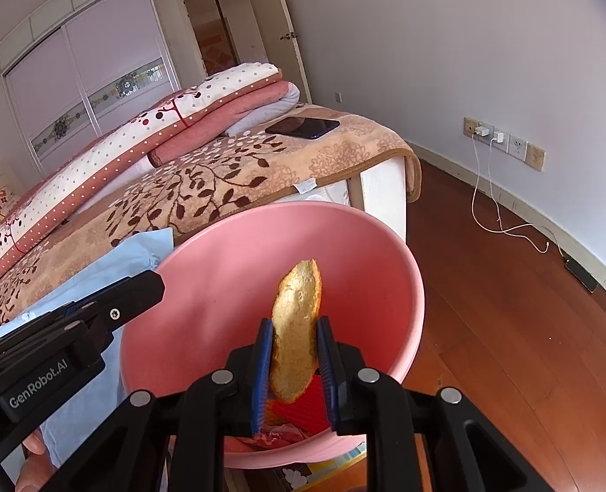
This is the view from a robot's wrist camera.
(1) Which is further off, the wooden floor @ (518, 333) or pixel (344, 33)?
Solution: Between pixel (344, 33) and the wooden floor @ (518, 333), the one that lies farther from the camera is pixel (344, 33).
(2) What distance separates pixel (444, 184) from the camera?
Solution: The estimated depth of pixel (444, 184) from the camera is 45.2 inches.
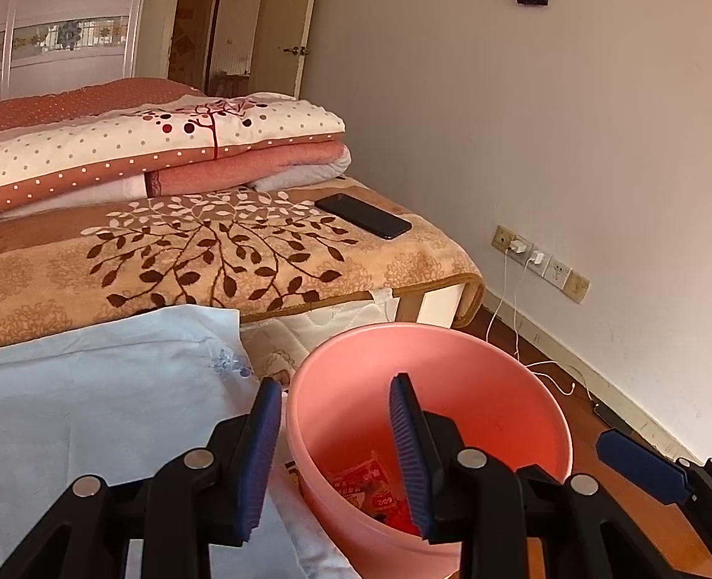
(3) Which is further off, the blue cloth @ (40, 439) or the brown blanket @ (146, 264)?
Solution: Between the brown blanket @ (146, 264) and the blue cloth @ (40, 439), the one that lies farther from the camera is the brown blanket.
(4) What distance separates the phone @ (363, 215) from the camera?
Solution: The estimated depth of the phone @ (363, 215) from the camera is 24.0 inches.
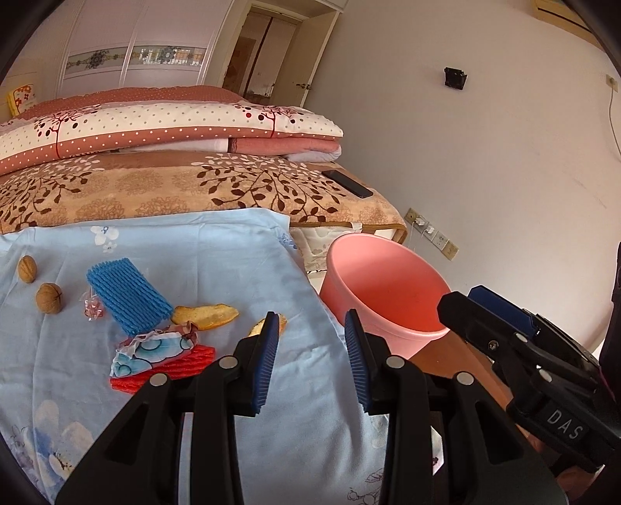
(5) Which is further off, the light blue floral cloth @ (241, 249) or pixel (418, 80)?
Solution: Between pixel (418, 80) and the light blue floral cloth @ (241, 249), the one that lies farther from the camera is pixel (418, 80).
(6) What distance separates pixel (364, 257) from the camera?
Solution: The estimated depth of pixel (364, 257) from the camera is 16.8 inches.
